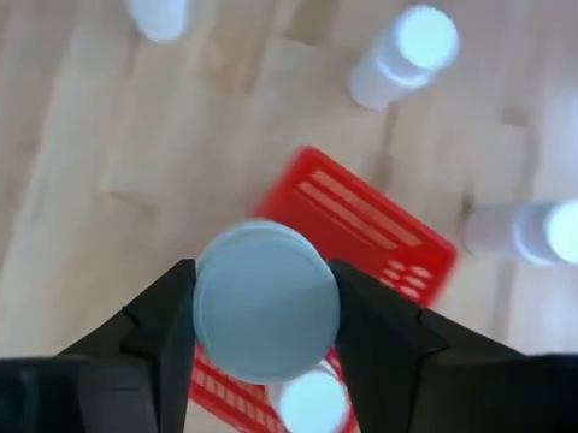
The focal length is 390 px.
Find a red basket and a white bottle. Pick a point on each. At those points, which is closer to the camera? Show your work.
Red basket: pixel (357, 226), depth ≈ 26.8 cm
White bottle: pixel (416, 48), depth ≈ 21.6 cm
Depths: 21.6 < 26.8
Closer to the camera: white bottle
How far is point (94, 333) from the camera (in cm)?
6.5
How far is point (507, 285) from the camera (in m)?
0.287
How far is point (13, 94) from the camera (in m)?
0.265
